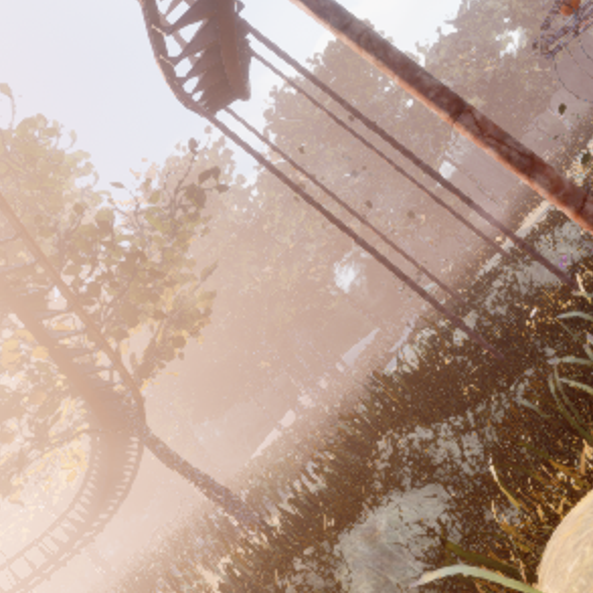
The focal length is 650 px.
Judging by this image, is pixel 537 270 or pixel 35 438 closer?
pixel 537 270

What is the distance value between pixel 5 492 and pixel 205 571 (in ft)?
25.2

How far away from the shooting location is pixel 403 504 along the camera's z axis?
34.2 feet

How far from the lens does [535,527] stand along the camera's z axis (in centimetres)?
584

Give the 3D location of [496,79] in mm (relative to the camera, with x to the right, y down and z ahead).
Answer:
(18129, -19630, 56679)

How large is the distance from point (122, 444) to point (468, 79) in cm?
5548

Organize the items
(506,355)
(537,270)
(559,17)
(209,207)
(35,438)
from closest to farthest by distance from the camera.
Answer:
(506,355)
(537,270)
(35,438)
(559,17)
(209,207)

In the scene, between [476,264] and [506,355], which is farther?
[476,264]

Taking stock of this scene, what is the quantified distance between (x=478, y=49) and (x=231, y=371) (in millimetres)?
46355

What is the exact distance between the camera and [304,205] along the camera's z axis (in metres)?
75.2

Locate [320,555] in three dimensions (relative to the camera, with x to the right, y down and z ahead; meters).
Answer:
(0.40, 3.92, 10.11)

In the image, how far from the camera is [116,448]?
2853cm

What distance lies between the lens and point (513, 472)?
9.32 meters

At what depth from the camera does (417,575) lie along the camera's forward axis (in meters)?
9.24

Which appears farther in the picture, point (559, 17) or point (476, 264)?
point (559, 17)

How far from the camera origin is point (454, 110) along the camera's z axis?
3523 millimetres

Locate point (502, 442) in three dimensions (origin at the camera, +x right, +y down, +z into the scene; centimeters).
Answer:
(324, 224, 1011)

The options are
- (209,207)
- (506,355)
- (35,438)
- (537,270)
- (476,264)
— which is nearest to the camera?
(506,355)

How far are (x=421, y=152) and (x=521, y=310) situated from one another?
55086mm

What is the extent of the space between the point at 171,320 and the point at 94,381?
8.40 metres

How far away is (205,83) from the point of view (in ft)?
47.6

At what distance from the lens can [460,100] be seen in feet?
11.6

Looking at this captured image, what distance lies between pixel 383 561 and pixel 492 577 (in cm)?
529
